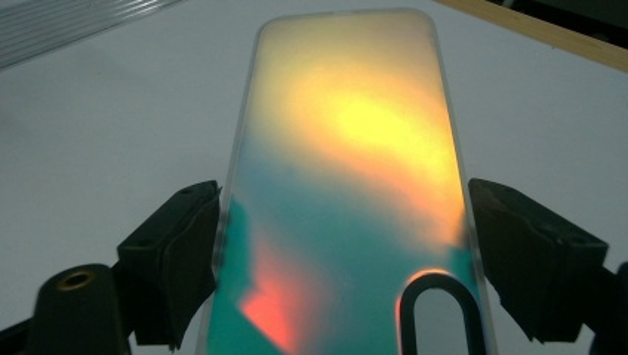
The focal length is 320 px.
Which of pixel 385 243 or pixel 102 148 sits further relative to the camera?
pixel 102 148

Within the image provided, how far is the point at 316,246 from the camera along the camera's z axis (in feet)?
0.280

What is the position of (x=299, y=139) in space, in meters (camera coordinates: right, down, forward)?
(-0.004, -0.011, 0.099)

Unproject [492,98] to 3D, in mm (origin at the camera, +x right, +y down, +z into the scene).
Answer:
(146, -65, 262)

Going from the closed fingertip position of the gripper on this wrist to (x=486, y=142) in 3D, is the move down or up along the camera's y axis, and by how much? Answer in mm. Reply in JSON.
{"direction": "up", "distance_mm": 32}

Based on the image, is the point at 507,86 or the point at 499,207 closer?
the point at 499,207

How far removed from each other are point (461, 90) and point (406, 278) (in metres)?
0.232

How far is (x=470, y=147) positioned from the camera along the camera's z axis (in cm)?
22.9

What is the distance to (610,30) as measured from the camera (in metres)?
1.369

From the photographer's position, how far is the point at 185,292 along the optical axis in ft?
0.231

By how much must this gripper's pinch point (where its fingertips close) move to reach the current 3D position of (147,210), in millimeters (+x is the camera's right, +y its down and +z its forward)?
(-106, 13, 76)

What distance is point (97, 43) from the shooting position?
0.922ft

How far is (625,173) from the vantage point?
0.219 m

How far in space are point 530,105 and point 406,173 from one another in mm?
231

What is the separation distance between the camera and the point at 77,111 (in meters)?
0.232

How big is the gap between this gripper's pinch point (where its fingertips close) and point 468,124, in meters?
0.175

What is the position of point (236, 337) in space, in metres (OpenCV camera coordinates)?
(-0.019, 0.040, 0.079)

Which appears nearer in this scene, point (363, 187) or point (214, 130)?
point (363, 187)

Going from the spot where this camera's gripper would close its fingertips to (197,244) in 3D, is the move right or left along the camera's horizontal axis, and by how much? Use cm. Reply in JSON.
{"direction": "left", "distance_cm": 3.6}

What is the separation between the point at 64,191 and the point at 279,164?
0.558ft

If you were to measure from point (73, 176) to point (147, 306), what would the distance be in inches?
7.11

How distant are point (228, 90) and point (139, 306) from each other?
21.4 cm

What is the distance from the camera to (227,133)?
22.7cm

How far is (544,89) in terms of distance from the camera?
0.271 meters

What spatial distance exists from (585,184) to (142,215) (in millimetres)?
282

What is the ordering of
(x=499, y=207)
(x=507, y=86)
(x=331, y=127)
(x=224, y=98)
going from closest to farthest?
1. (x=499, y=207)
2. (x=331, y=127)
3. (x=224, y=98)
4. (x=507, y=86)

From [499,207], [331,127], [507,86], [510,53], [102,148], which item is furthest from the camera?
[510,53]
